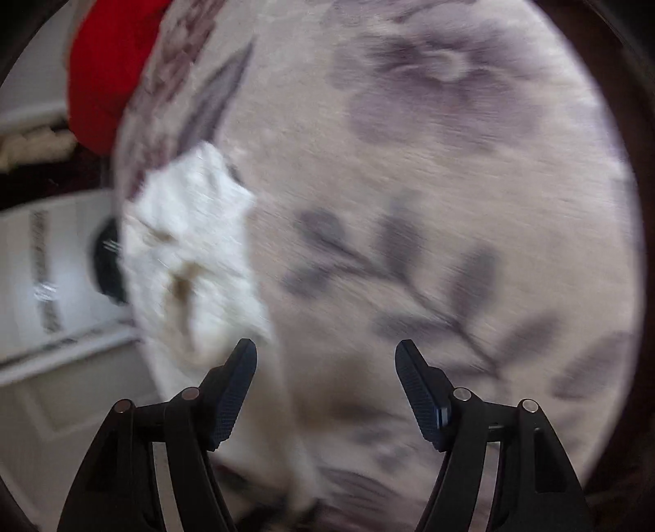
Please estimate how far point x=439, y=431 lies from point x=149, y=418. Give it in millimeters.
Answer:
95 mm
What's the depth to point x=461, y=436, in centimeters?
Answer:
5.1 cm
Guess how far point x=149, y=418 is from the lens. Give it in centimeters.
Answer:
5.9 cm
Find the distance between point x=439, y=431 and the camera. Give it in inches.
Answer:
2.5 in
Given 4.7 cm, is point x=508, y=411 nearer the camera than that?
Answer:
no
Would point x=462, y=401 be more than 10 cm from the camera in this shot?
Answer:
no
